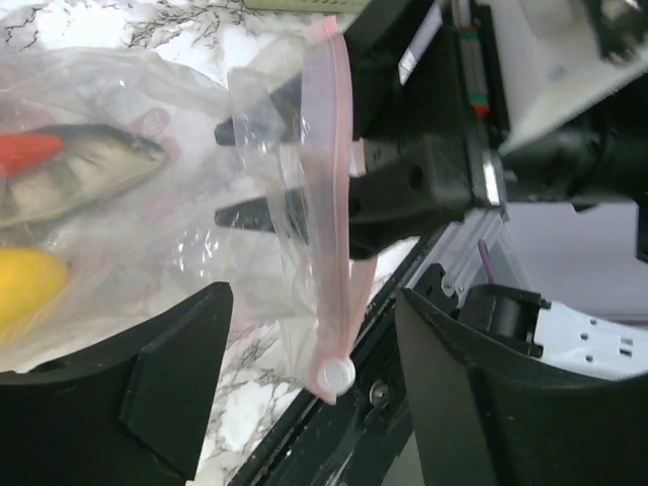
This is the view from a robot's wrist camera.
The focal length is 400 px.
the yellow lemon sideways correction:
Left: 145 millimetres
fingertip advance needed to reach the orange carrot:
103 millimetres
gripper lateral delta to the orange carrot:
Left: 165 millimetres
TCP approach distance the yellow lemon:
38 millimetres
